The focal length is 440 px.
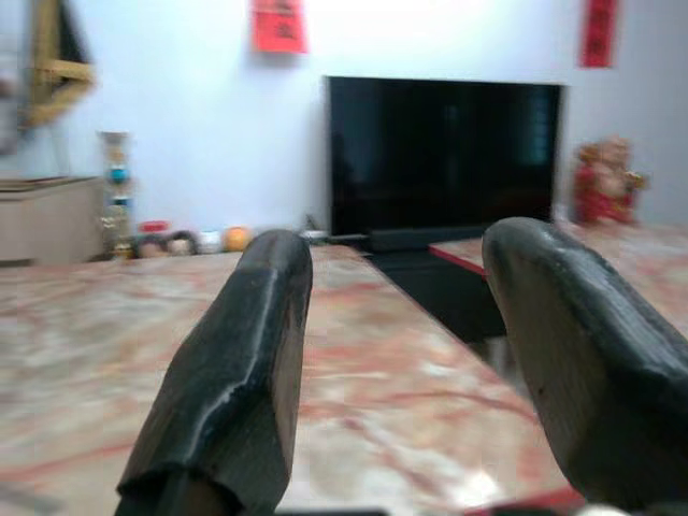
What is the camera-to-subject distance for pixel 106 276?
89.9 cm

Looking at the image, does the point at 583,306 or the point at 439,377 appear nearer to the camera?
the point at 583,306

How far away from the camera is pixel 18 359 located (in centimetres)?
53.9

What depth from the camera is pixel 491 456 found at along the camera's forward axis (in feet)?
1.157

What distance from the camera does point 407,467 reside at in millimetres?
342

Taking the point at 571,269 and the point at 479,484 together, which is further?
the point at 479,484

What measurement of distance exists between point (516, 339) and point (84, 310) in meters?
0.811

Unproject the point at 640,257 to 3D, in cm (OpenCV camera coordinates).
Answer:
(65.8, 0.4, 92.9)

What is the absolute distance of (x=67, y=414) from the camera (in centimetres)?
42.1

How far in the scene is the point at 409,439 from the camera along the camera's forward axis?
1.233 ft

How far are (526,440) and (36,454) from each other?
422 millimetres

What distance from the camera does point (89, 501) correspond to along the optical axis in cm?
31.7

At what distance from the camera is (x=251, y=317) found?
63 mm

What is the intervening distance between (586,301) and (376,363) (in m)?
0.458

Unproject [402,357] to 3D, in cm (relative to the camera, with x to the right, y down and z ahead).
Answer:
(7.5, 12.4, 52.0)

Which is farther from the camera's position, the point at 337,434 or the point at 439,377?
the point at 439,377

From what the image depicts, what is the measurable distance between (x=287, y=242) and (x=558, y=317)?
52 mm

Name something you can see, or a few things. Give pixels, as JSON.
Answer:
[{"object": "white wall", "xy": [194, 97]}, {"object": "dark television", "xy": [441, 157]}]
